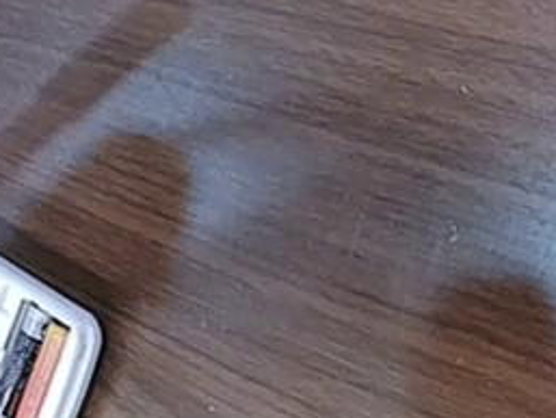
Question: Estimate the distance from the camera to the surface at (301, 286). [centimetres] Digits only.
Answer: 20.2

Question: how far away is the surface at (295, 393) from the surface at (483, 401)
[centimetres] Digits only.
Answer: 5.1

Question: Camera-to-surface at (483, 401) range in centimetres? Digits only.
Answer: 17.9

Question: In this picture, how far from the camera is the surface at (399, 395) in centimetres? Digits only.
Answer: 18.7

Question: Looking at this photo, what's the depth of the surface at (466, 410) in centimetres? Digits only.
Answer: 18.0

Question: How far off is the surface at (541, 234) from whoever took this picture in centimetres? Digits only.
Answer: 18.1

